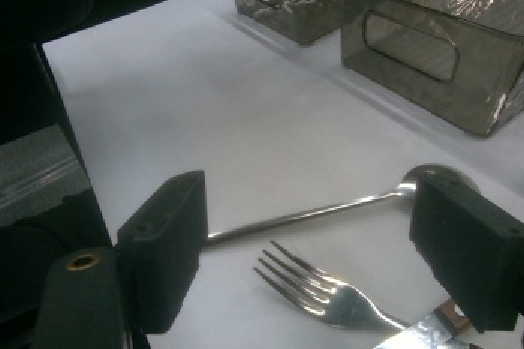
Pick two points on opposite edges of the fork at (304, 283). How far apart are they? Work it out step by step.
Actual size ≈ 7.8 cm
Edge pixels: (258, 258), (387, 330)
Size in the image = sqrt((387 - 258)^2 + (330 - 258)^2) = 148 px
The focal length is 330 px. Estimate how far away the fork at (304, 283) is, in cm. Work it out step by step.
Depth = focal length * actual size / size in the image = 330 * 7.8 / 148 = 17.4 cm
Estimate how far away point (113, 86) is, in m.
0.349
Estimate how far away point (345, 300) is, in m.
0.169
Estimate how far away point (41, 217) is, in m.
0.319
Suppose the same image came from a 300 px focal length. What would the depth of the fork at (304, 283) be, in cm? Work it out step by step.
Depth = focal length * actual size / size in the image = 300 * 7.8 / 148 = 15.8 cm
